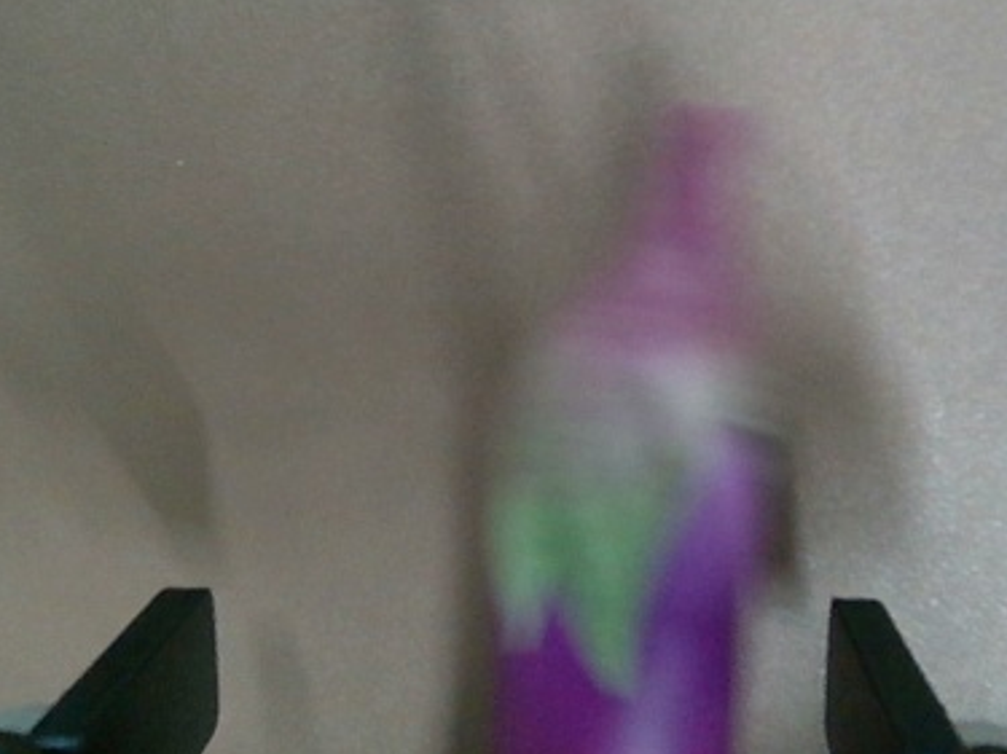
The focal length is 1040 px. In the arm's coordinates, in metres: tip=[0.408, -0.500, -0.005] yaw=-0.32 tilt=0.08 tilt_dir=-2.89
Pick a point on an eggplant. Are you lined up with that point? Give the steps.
Eggplant: at (632, 631)
Where the gripper would land: (523, 656)
Error right in the picture ≈ 0.018 m
Error up in the picture ≈ 0.012 m
Picture right, in the arm's axes = (cos(yaw), sin(yaw)) = (cos(-0.32), sin(-0.32)) = (0.949, -0.315)
Picture up, in the arm's axes = (-sin(yaw), cos(yaw)) = (0.315, 0.949)
Move = error right × picture right + error up × picture up = 0.018 × (0.949, -0.315) + 0.012 × (0.315, 0.949) = (0.021, 0.006) m
Target = tip + move = (0.408, -0.500) + (0.021, 0.006) = (0.429, -0.494) m
Length of the move = √(0.021² + 0.006²) = 0.022 m
Lined up (within 0.02 m)? 0.022 ≥ 0.02, so no
